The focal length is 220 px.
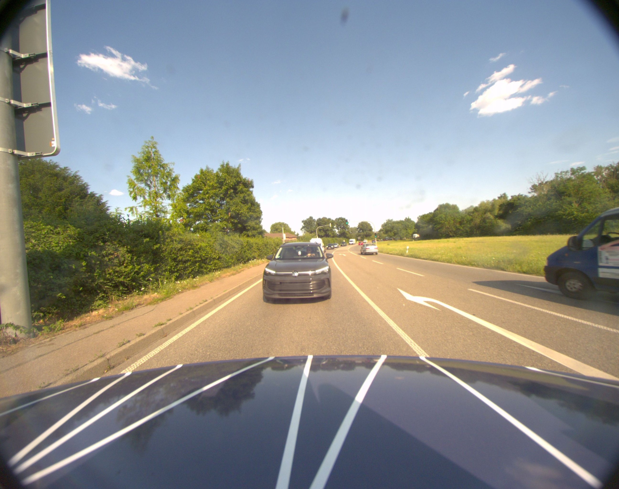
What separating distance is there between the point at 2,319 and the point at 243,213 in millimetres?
17702

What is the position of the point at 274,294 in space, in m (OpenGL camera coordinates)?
(-0.87, -1.14, -5.21)

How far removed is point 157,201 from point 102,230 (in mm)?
9581

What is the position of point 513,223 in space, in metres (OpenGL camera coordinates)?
(61.01, 7.10, -65.35)

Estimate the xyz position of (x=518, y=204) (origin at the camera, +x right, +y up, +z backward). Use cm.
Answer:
(6147, 1256, -6428)

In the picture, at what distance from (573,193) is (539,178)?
109ft

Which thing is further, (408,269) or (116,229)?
(408,269)

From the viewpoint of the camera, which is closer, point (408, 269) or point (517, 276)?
point (517, 276)

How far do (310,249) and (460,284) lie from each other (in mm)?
5512

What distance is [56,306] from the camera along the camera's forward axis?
15.0 ft

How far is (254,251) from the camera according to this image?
19017 millimetres

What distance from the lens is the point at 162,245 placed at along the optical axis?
7799 millimetres

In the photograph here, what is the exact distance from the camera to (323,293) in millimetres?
5415

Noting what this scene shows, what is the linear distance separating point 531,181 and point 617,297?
306ft

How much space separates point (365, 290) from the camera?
299 inches

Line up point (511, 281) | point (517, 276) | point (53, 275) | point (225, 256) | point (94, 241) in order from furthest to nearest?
point (225, 256) → point (517, 276) → point (511, 281) → point (94, 241) → point (53, 275)

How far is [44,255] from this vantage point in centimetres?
452

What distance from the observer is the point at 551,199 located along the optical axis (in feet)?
155

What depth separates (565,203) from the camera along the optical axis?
44.6 metres

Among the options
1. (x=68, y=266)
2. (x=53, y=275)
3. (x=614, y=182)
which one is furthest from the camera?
(x=614, y=182)

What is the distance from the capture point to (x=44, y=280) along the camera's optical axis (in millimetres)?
4280

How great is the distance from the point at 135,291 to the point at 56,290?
1.91 meters
